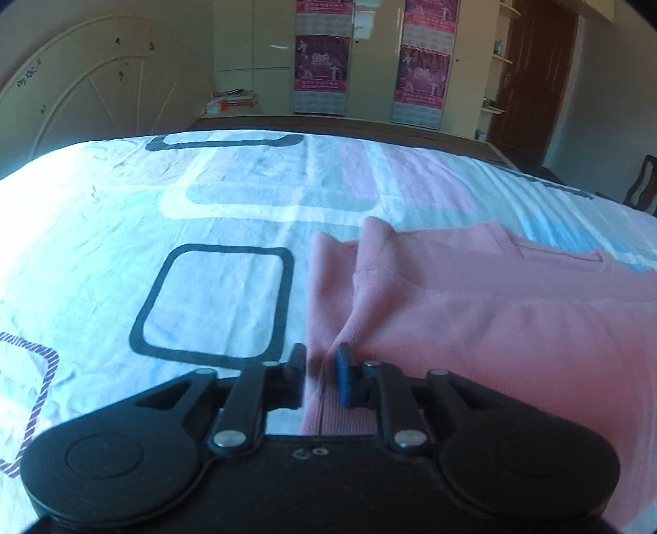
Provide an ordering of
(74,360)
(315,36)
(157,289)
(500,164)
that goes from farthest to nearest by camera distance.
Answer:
(315,36) → (500,164) → (157,289) → (74,360)

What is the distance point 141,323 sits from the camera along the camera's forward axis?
18.4 cm

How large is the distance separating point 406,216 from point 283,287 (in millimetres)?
146

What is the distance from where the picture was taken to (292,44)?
5.600 feet

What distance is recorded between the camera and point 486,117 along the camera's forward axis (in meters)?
2.206

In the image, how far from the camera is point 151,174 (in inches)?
13.00

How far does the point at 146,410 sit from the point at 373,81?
238.3 centimetres

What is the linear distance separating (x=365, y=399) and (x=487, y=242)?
0.218m

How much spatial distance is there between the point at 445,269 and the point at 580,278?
0.171 m

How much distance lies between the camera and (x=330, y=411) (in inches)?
5.51

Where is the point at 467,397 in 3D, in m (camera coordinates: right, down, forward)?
(0.045, 0.036, 0.082)

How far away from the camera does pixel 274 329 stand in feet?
0.626

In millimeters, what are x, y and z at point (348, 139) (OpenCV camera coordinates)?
(39, -207, 422)

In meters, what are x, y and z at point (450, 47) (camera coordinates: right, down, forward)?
(0.946, -1.703, 1.621)

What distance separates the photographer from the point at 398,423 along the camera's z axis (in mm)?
66

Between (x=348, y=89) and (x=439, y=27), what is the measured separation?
0.875 m

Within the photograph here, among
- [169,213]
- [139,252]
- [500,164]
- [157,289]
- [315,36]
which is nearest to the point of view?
[157,289]

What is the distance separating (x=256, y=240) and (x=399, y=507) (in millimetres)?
231

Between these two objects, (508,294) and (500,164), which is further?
(500,164)

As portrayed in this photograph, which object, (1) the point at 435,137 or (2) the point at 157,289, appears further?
(1) the point at 435,137

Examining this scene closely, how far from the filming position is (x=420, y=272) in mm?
216

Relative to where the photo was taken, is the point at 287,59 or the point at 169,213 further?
the point at 287,59

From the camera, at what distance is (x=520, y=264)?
0.239m
